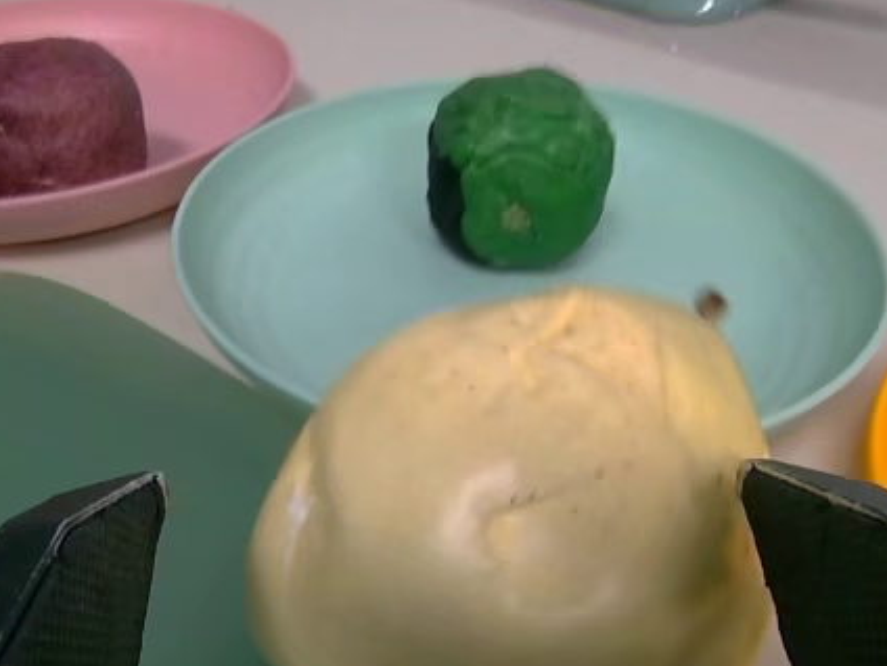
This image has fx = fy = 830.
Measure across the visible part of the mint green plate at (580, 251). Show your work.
Physical span ≈ 18.9 cm
Edge pixels: (174, 232), (886, 267)
Apparent span = √((886 - 174)² + (267 - 232)²) = 713 px
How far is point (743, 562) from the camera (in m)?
0.099
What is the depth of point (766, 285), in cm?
23.4
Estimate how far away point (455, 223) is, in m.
0.237
